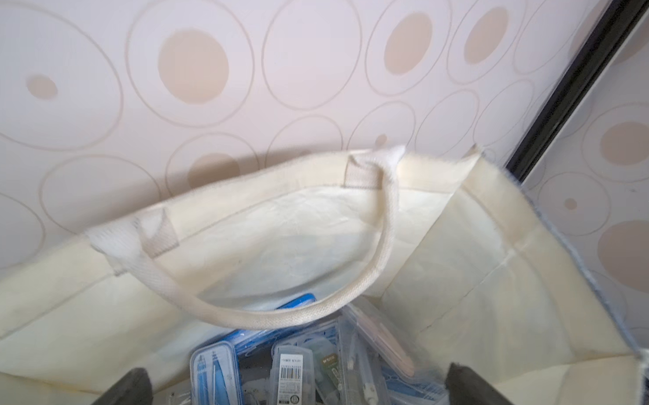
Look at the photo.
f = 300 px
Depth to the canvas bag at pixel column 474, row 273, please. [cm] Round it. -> around 26 centimetres
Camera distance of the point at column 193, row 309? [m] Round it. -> around 0.18 metres
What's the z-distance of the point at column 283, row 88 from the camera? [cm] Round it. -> around 30 centimetres
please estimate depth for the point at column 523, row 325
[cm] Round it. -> around 22 centimetres
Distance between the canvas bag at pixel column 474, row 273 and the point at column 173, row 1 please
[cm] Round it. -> around 31 centimetres
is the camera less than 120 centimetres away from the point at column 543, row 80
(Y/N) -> Y
